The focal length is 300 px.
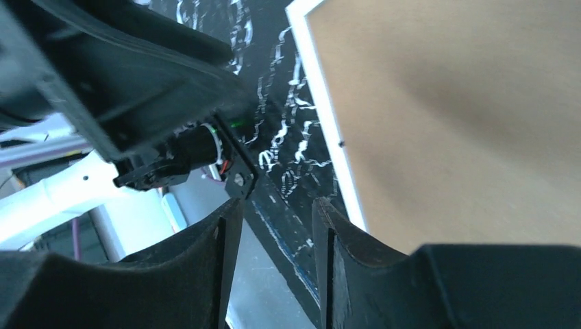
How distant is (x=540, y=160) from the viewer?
0.16 metres

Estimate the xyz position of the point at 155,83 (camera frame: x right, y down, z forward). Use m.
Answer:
(-0.072, -0.045, 0.157)

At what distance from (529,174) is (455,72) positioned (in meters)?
0.07

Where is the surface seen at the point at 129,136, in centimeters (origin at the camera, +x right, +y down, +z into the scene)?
(-9.0, -1.8, 16.4)

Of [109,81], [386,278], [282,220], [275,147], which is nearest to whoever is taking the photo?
[386,278]

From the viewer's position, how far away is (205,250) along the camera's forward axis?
82mm

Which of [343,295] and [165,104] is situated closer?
[343,295]

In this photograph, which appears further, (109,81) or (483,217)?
(483,217)

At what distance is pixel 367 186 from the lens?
254 millimetres

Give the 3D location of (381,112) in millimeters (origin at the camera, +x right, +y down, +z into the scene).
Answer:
(67, -41, 221)

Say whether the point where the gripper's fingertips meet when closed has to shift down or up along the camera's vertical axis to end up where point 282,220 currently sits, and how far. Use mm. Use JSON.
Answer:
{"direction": "down", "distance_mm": 54}

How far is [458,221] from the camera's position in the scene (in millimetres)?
202

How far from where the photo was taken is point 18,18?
12.2cm

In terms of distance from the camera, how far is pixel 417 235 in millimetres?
232

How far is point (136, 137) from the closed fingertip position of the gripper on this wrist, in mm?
87

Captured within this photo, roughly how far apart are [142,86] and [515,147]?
206 mm

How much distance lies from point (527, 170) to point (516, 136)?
2.0 centimetres

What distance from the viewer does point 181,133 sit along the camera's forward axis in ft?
1.41

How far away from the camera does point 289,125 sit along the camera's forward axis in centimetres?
32.7

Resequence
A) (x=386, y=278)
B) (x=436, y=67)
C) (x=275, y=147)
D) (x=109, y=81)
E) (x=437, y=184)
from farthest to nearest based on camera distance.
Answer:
(x=275, y=147), (x=437, y=184), (x=436, y=67), (x=109, y=81), (x=386, y=278)

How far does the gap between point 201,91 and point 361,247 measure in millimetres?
129

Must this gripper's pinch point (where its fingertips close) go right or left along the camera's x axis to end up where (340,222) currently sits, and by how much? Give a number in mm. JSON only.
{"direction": "right", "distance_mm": 25}

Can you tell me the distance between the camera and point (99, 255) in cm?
204.7

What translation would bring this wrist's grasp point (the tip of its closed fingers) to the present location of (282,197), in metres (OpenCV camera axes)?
(-0.003, 0.020, 0.234)

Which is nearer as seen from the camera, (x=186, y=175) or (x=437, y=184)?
(x=437, y=184)

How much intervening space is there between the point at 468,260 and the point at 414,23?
0.619 ft

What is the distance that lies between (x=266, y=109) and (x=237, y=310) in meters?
0.54
